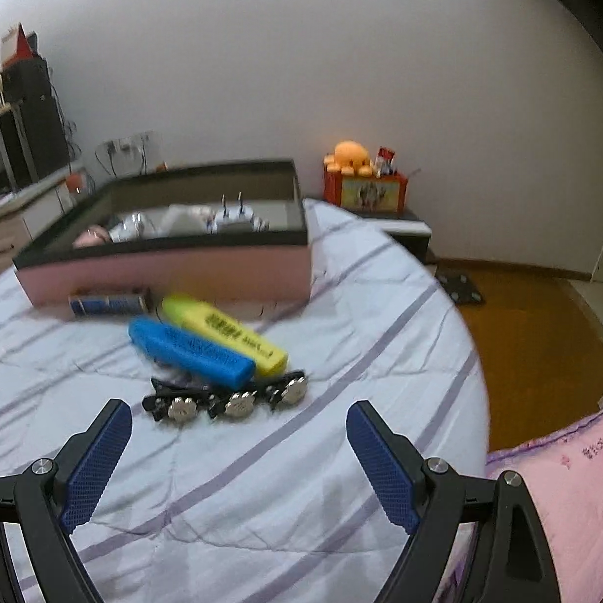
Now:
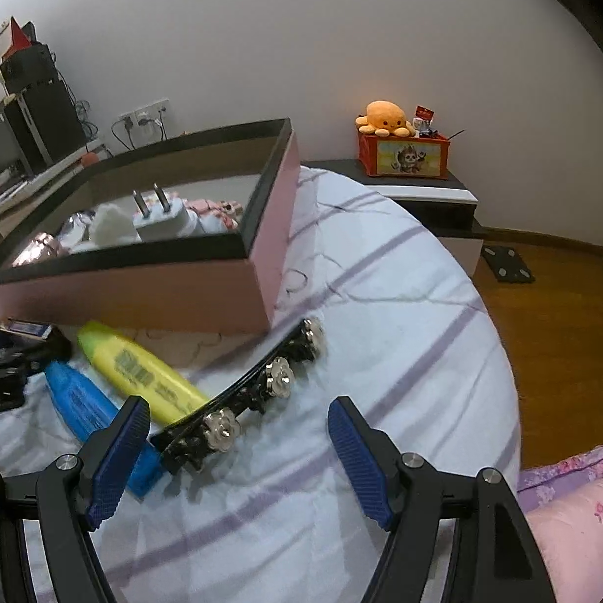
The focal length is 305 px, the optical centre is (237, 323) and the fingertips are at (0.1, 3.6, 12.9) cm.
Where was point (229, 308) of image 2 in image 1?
[286, 281]
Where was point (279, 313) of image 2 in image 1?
[313, 288]
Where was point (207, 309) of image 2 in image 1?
[269, 282]
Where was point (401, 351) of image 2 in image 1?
[390, 308]
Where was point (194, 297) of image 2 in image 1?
[262, 272]
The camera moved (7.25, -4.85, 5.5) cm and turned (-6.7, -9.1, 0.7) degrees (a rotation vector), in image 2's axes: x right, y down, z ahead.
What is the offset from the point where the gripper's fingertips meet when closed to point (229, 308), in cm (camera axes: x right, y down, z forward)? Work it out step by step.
Match in image 1: (286, 281)
Lens distortion: small
With the camera's turn undone = (286, 281) rotated by (6.7, 9.1, -0.7) degrees = (339, 240)
Shift in x = 339 − 229 = 110 px
Pixels from centre = 339 − 237 = 102 px
Depth = (focal length × move right − pixels from centre × move ahead) ÷ shift = (305 × 7.25 − 102 × 5.5) ÷ 110 = (2211.25 − 561) ÷ 110 = 1650.25 ÷ 110 = 15.0 cm
Right of the camera = (x − centre x) × depth ÷ focal length = (229 − 237) × 15.0 ÷ 305 = -0.4 cm
Down from the camera = (y − centre y) × depth ÷ focal length = (308 − 323) × 15.0 ÷ 305 = -0.7 cm
Offset = (right, down, depth) − fingertips = (-0.4, -0.7, 15.0) − (0.1, 3.6, 12.9) = (-0.5, -4.3, 2.1) cm
Between the fingers? no
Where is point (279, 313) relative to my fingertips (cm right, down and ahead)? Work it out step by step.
Match in image 1: (313, 288)
Lens distortion: small
With the camera's turn undone = (313, 288) rotated by (6.7, 9.1, -0.7) degrees = (369, 247)
Shift in x = 369 − 279 = 90 px
Pixels from centre = 369 − 237 = 132 px
Depth = (focal length × move right − pixels from centre × move ahead) ÷ shift = (305 × 7.25 − 132 × 5.5) ÷ 90 = (2211.25 − 726) ÷ 90 = 1485.25 ÷ 90 = 16.5 cm
Right of the camera = (x − centre x) × depth ÷ focal length = (279 − 237) × 16.5 ÷ 305 = 2.3 cm
Down from the camera = (y − centre y) × depth ÷ focal length = (313 − 323) × 16.5 ÷ 305 = -0.5 cm
Offset = (right, down, depth) − fingertips = (2.3, -0.5, 16.5) − (0.1, 3.6, 12.9) = (2.2, -4.1, 3.6) cm
Between the fingers? no
